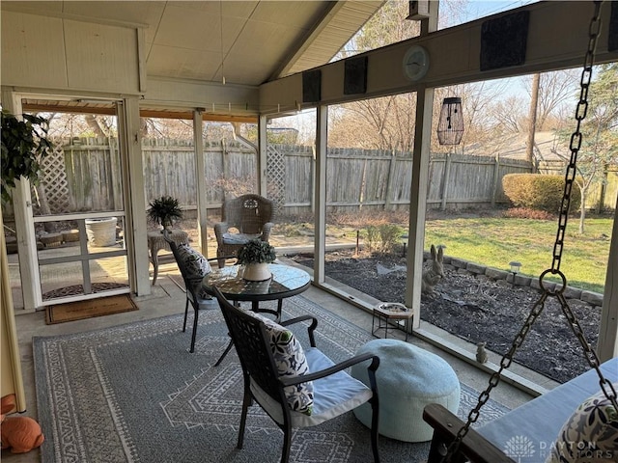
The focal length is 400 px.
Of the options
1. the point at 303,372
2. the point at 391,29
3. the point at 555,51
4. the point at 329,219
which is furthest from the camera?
the point at 329,219

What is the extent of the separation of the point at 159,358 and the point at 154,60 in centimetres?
321

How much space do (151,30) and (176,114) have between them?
59.2 inches

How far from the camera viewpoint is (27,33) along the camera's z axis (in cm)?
341

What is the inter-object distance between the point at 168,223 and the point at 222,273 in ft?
6.00

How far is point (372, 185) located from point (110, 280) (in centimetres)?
307

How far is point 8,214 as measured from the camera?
386 cm

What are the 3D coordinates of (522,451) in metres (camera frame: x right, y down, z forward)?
(0.72, 0.74, 1.36)

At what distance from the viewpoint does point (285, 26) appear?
4164mm

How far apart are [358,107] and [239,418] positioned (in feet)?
10.4

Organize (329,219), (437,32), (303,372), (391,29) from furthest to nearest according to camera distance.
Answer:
(329,219), (391,29), (437,32), (303,372)

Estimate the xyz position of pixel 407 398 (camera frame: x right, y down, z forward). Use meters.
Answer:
(0.51, 0.86, 2.08)

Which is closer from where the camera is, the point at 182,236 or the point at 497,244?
the point at 497,244

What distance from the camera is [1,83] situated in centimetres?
346

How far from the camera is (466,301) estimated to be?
356 cm

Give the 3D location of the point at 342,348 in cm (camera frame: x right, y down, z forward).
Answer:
(26, 92, 317)

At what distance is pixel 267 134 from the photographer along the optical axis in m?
5.71

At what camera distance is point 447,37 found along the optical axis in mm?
2824

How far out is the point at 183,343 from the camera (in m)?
3.24

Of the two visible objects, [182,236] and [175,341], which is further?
[182,236]

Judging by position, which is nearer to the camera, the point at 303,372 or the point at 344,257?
the point at 303,372

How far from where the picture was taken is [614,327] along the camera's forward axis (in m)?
2.16

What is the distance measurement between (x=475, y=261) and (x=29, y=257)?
13.4ft
